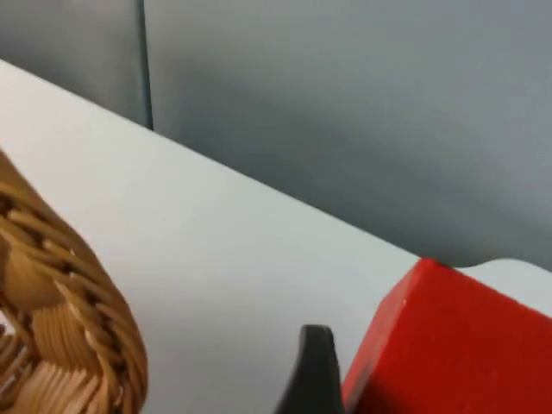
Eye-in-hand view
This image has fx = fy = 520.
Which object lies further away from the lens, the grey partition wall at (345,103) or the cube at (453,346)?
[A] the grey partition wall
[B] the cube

[A]

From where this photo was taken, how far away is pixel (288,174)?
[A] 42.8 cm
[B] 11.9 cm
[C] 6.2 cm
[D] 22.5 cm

[A]

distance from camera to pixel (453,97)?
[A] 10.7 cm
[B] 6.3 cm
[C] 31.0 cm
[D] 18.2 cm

[C]

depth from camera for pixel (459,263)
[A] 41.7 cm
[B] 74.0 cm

[A]

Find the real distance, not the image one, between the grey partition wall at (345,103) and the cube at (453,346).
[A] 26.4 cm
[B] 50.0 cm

[A]

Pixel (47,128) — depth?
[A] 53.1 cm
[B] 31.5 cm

[B]

